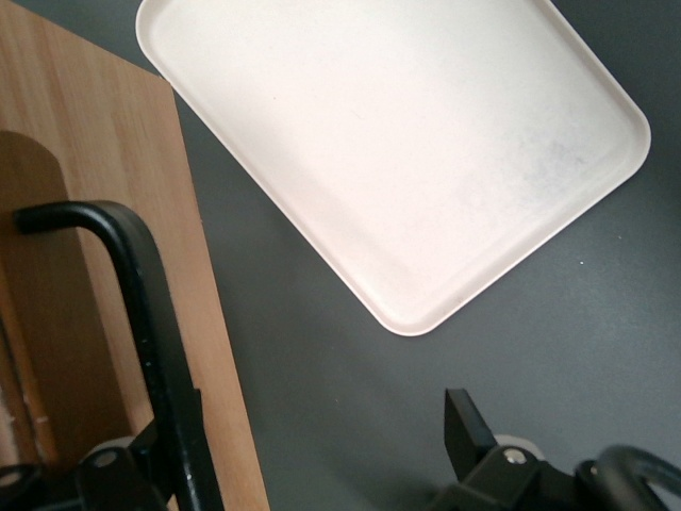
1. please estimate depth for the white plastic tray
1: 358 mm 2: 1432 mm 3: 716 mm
1
